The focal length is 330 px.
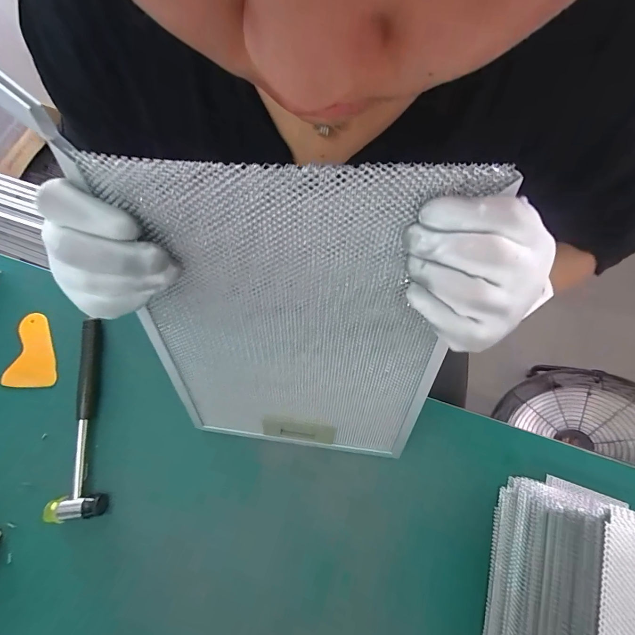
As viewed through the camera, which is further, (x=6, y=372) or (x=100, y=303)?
(x=6, y=372)

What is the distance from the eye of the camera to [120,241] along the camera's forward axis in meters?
0.19

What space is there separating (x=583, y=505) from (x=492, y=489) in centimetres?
9.1

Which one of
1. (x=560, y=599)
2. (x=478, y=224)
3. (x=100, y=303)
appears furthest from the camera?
(x=560, y=599)

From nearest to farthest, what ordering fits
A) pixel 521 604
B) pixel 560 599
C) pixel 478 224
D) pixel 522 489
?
pixel 478 224, pixel 560 599, pixel 521 604, pixel 522 489

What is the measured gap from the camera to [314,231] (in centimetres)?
23.4

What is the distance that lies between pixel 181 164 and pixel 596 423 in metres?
1.06

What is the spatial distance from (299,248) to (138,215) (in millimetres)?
106

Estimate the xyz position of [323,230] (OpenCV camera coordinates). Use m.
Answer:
(0.005, -0.062, 0.233)

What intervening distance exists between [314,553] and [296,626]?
0.245 ft

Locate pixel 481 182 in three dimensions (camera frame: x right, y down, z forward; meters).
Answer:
(0.091, -0.075, 0.183)

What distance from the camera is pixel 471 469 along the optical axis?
417 mm

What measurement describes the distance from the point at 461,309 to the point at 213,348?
0.22 meters

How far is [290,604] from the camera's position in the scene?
398mm

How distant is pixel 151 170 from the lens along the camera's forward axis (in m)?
0.18

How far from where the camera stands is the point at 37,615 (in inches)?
14.42

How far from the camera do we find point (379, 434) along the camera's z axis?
0.38 metres

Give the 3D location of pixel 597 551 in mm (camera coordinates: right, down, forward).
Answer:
(231, 194, 272)

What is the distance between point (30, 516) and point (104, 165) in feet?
1.47

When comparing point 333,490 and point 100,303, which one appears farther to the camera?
point 333,490

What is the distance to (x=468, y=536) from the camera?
1.274 feet

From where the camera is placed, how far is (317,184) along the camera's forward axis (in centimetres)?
21.0
